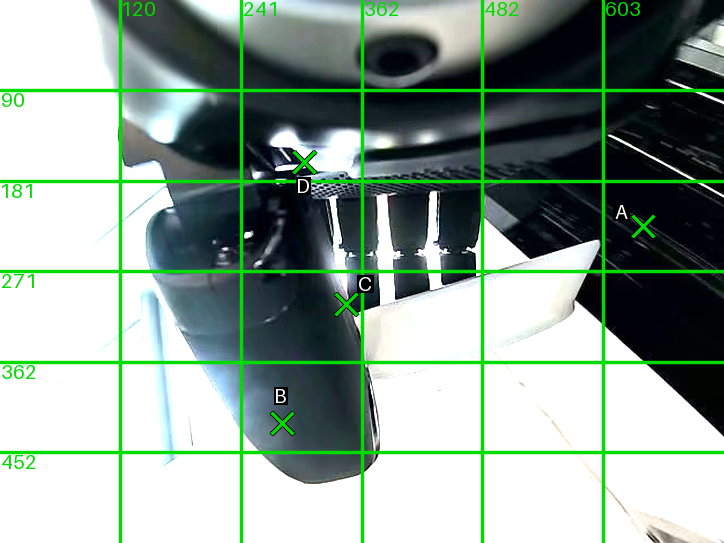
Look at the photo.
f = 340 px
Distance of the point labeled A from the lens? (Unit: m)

Approximately 0.407 meters.

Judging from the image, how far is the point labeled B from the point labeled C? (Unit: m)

Approximately 0.030 meters.

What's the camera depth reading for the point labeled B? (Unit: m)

Approximately 0.075 meters.

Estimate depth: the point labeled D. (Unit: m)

Approximately 0.062 meters.

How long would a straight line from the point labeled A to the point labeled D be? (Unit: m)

Approximately 0.491 meters.

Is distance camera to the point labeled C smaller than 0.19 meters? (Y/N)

Y.

